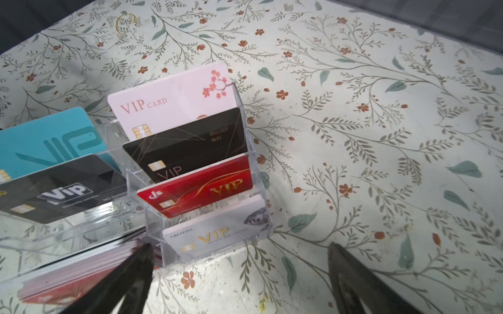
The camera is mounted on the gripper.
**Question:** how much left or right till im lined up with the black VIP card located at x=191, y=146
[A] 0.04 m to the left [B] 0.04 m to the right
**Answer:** A

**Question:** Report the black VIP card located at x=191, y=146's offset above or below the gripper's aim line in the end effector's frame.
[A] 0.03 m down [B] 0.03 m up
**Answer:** B

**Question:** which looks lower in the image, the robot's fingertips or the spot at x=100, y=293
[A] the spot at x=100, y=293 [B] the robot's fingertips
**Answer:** A

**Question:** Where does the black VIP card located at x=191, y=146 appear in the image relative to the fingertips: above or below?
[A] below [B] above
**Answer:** B

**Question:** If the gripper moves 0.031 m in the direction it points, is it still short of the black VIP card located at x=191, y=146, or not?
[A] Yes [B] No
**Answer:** A

